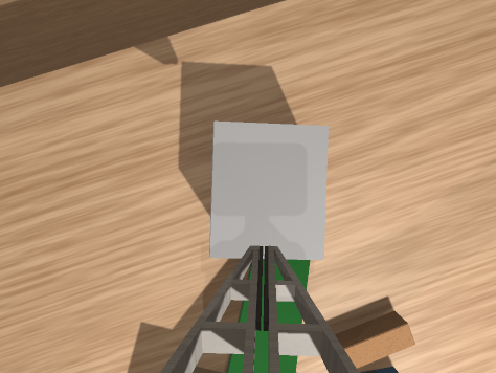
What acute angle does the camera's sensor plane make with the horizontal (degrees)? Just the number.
2
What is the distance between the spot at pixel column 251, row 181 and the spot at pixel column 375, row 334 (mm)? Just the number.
194
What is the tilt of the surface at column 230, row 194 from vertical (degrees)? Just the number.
90
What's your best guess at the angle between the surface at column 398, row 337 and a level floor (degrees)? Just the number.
0
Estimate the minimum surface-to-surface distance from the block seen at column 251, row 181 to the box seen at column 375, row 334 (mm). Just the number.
105
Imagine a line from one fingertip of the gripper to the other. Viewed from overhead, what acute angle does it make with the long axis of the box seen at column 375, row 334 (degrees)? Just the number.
21
